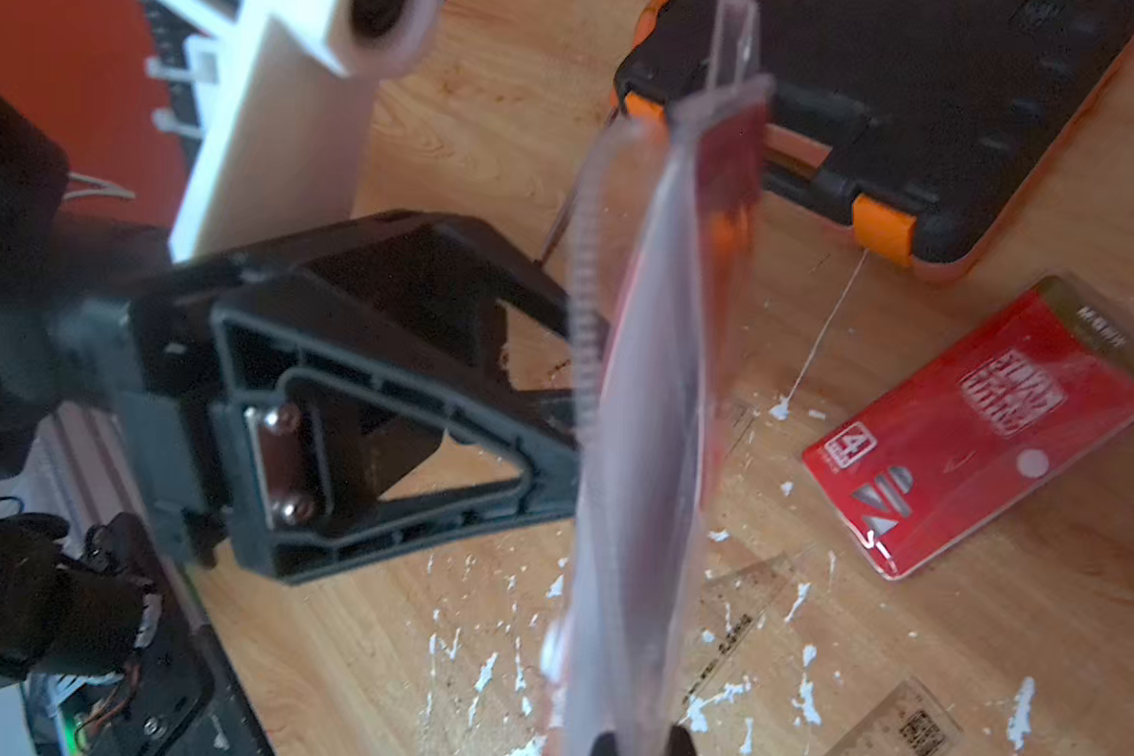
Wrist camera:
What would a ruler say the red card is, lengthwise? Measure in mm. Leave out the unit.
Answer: 164
